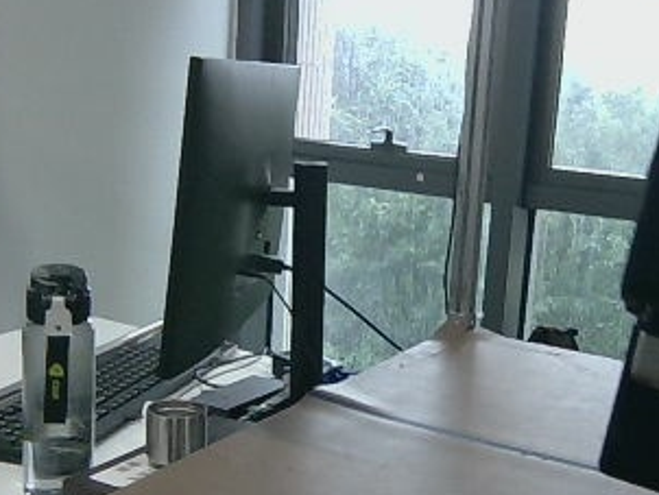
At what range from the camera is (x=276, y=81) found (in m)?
1.31

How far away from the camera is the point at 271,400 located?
136.4 centimetres

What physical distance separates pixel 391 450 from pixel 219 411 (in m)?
0.39

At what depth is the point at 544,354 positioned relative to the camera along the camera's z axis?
1366 mm

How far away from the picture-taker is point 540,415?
1105mm

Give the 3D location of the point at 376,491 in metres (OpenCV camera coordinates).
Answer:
(0.041, 0.212, 0.870)

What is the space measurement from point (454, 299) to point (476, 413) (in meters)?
0.39

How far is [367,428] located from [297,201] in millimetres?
368

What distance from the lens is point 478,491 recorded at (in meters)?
0.88

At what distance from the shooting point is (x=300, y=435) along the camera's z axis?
1.00m

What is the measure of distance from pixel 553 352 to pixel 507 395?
234 millimetres

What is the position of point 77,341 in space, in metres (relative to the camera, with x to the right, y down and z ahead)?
(-0.253, 0.095, 1.039)

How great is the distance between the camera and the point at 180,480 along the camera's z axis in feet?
2.87

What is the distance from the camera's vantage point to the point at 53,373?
1.03 m

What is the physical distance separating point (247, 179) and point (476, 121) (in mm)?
365

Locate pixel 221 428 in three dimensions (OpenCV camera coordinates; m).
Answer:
(-0.116, 0.196, 1.098)

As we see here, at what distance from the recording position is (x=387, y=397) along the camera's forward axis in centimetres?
113.8
